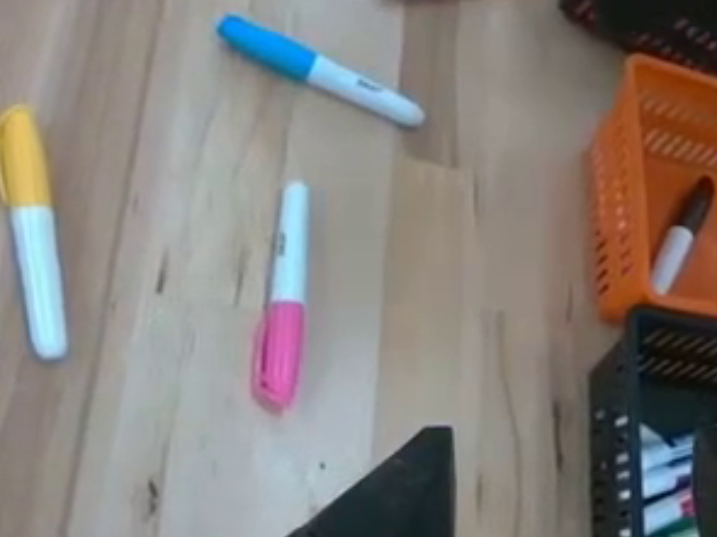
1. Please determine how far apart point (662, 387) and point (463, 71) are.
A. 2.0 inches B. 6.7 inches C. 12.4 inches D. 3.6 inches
B
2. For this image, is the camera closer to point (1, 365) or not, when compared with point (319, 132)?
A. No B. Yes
B
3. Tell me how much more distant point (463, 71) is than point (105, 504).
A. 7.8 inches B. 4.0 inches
B
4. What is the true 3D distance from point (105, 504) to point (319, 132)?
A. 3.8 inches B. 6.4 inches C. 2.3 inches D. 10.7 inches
B
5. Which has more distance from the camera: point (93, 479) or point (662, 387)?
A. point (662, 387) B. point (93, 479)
A
